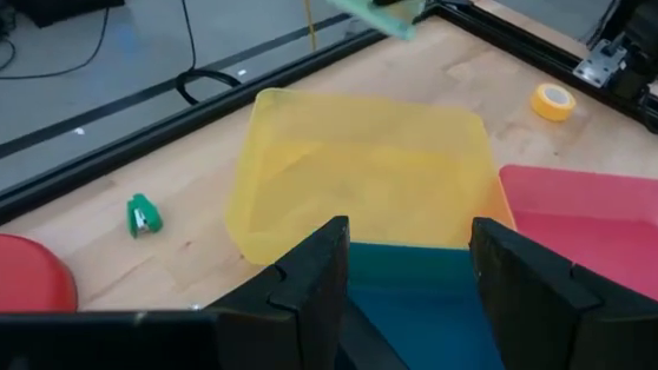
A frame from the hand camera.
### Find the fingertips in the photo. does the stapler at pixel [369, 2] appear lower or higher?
Higher

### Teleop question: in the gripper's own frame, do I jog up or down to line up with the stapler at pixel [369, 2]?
Up

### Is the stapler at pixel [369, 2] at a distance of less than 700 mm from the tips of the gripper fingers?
Yes

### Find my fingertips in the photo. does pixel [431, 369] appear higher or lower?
Lower

